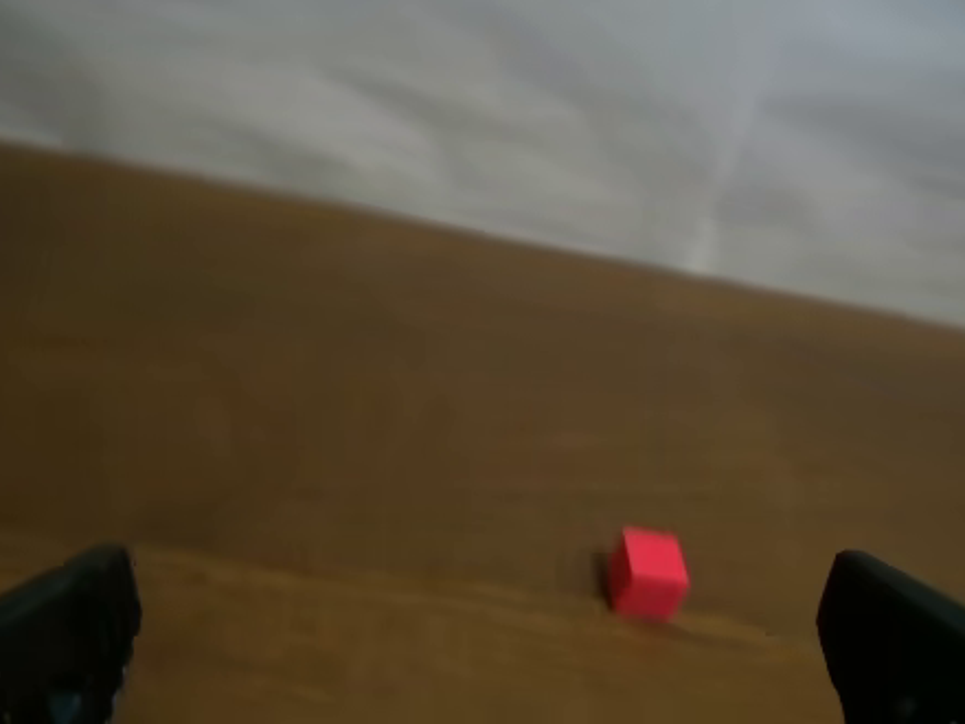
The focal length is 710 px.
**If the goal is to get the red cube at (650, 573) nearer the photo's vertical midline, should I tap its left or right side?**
Right.

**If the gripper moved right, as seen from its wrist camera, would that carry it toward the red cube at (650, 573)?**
Yes.

